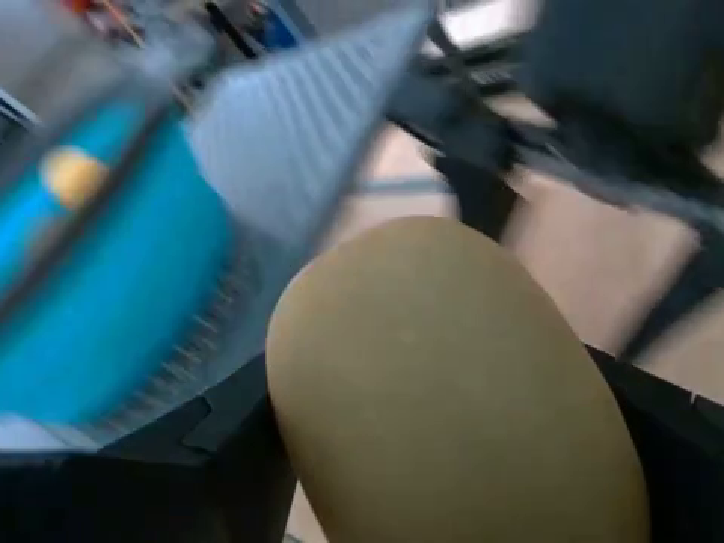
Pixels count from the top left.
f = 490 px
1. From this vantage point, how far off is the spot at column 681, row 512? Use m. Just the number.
0.062
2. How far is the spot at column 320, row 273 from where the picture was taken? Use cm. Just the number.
7.9
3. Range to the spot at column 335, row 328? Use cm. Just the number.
7.2
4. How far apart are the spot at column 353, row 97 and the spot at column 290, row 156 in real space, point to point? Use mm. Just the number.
46
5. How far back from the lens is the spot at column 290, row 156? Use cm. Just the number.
26.4
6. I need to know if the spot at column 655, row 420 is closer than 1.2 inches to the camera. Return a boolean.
False
